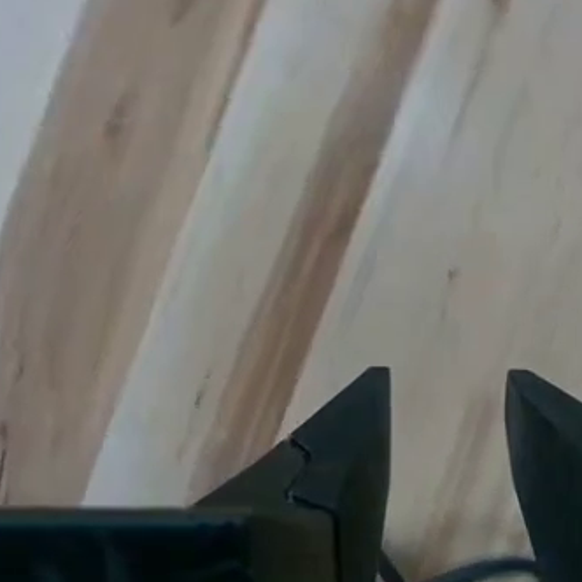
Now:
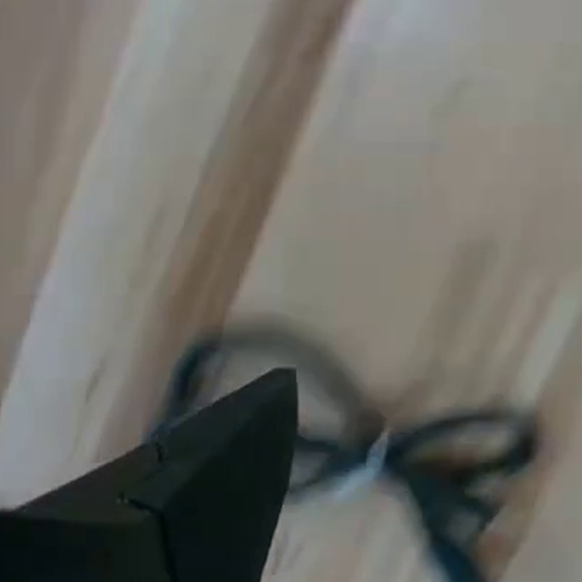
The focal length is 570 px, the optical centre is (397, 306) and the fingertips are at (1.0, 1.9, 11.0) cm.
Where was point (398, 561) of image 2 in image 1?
out of view
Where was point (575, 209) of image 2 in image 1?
[575, 362]
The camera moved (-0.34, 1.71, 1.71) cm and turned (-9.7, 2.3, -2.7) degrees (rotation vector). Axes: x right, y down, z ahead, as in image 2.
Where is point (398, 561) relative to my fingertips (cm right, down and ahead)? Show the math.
Match in image 1: out of view, so can't triangulate
Depth ≈ 17.0 cm
Right of the camera = (x - centre x) * depth / focal length = (398 - 397) * 17.0 / 570 = 0.0 cm
Down from the camera = (y - centre y) * depth / focal length = (561 - 306) * 17.0 / 570 = 7.6 cm
From the fingertips = (right, down, depth) - fingertips = (0.0, 7.6, 17.0) - (1.0, 1.9, 11.0) = (-1.0, 5.7, 6.0) cm
Would closing now pinch that exact spot? no
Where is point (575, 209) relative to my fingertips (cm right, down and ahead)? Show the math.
Match in image 1: (575, 362)
Lens distortion: small
Without the rotation = (575, 362) rotated by (9.7, -2.3, 2.7) degrees = (549, 273)
Shift in y = 273 - 209 = 64 px
Pixels from centre = 273 - 306 = -33 px
Depth = (focal length * move down - pixels from centre * move ahead) / shift = (570 * 1.71 - (-33) * 1.71) / 64 = (974.7 - (-56.43)) / 64 = 1031.13 / 64 = 16.1 cm
Right of the camera = (x - centre x) * depth / focal length = (575 - 397) * 16.1 / 570 = 5.0 cm
Down from the camera = (y - centre y) * depth / focal length = (209 - 306) * 16.1 / 570 = -2.7 cm
From the fingertips = (right, down, depth) - fingertips = (5.0, -2.7, 16.1) - (1.0, 1.9, 11.0) = (4.0, -4.6, 5.1) cm
Would closing now pinch that exact spot? no
